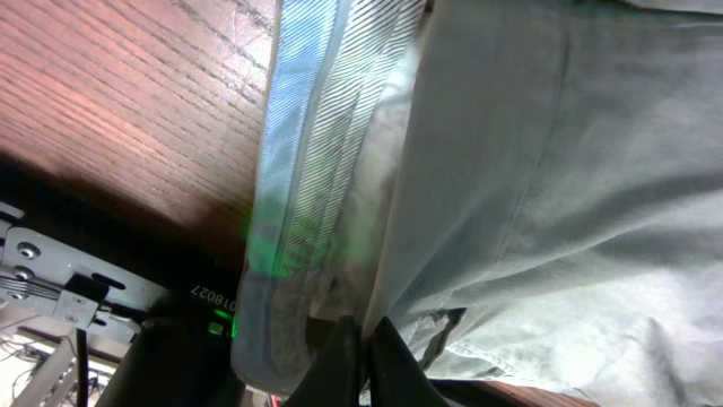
1. I'm wondering how far pixel [137, 164] is from pixel [342, 311]. (in centimetres)
~11.7 cm.
2. I'm wondering how far pixel [80, 52] is from pixel [556, 77]. (in centimetres)
~18.3 cm.
3. I'm wondering how far pixel [371, 328] is from pixel [70, 54]. (in centimetres)
~15.1 cm.
4. How far from the camera would you say pixel [371, 328] is (centimetres)?
~8.4 cm.
5. From where the camera stands, is pixel [556, 77] or pixel [137, 164] closer?
Pixel [556, 77].
6. Depth of pixel [342, 311] from the viewer (centimetres)?
~17.8 cm.
7. i need the depth for pixel [70, 54]
(in centimetres)
~13.7 cm.
